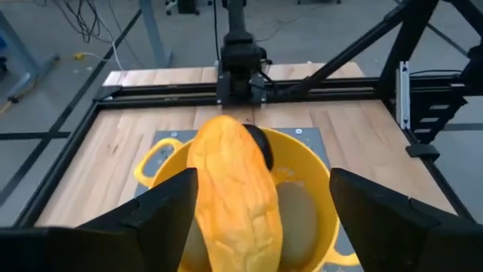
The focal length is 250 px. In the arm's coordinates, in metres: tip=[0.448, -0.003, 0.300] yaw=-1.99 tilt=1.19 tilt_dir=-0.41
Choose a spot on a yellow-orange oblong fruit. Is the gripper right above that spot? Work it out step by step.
Yellow-orange oblong fruit: pixel (235, 190)
Spot straight below the gripper: (264, 228)
Error right in the image: about -0.017 m
Error up in the image: about 0.018 m
Image right, in the arm's axes = (cos(yaw), sin(yaw)) = (cos(-1.99), sin(-1.99)) = (-0.407, -0.913)
Image up, in the arm's axes = (-sin(yaw), cos(yaw)) = (0.913, -0.407)
Move = error right * image right + error up * image up = -0.017 * (-0.407, -0.913) + 0.018 * (0.913, -0.407) = (0.023, 0.008) m
Target = tip + move = (0.448, -0.003) + (0.023, 0.008) = (0.471, 0.005) m
Distance to move = sqrt(0.023^2 + 0.008^2) = 0.024 m
Lined up (within 0.02 m)? 0.024 >= 0.02, so no
